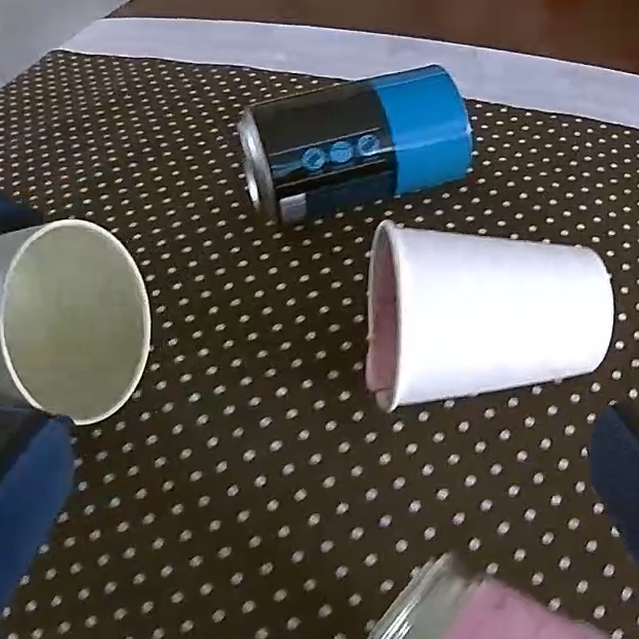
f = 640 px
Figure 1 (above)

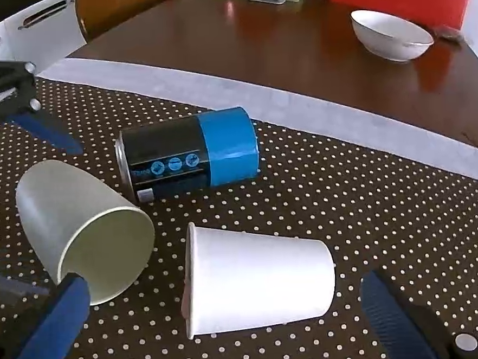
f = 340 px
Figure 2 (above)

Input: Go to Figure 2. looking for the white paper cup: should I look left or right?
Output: left
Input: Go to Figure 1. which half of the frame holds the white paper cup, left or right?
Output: right
